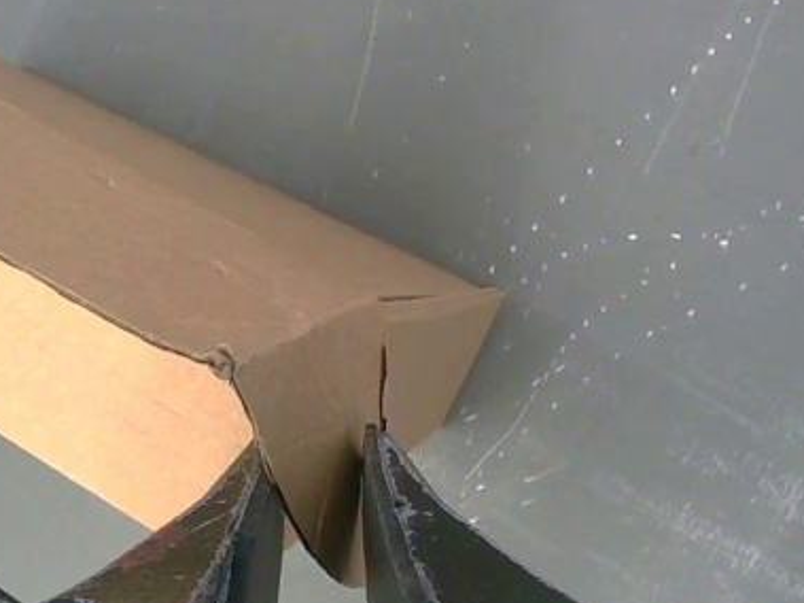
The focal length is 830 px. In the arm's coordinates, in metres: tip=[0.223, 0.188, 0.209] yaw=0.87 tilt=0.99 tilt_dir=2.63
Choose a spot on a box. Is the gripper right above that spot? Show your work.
Box: at (90, 245)
Where the gripper would land: (322, 449)
Offset right in the picture ≈ -0.045 m
Offset up in the picture ≈ 0.038 m
Picture right, in the arm's axes = (cos(yaw), sin(yaw)) = (cos(0.87), sin(0.87)) = (0.645, 0.764)
Picture up, in the arm's axes = (-sin(yaw), cos(yaw)) = (-0.764, 0.645)
Move = offset right × picture right + offset up × picture up = -0.045 × (0.645, 0.764) + 0.038 × (-0.764, 0.645) = (-0.058, -0.010) m
Target = tip + move = (0.223, 0.188) + (-0.058, -0.010) = (0.165, 0.178) m
Distance to move = √((-0.058)² + (-0.010)²) = 0.059 m
Lined up (within 0.02 m)? 0.059 ≥ 0.02, so no
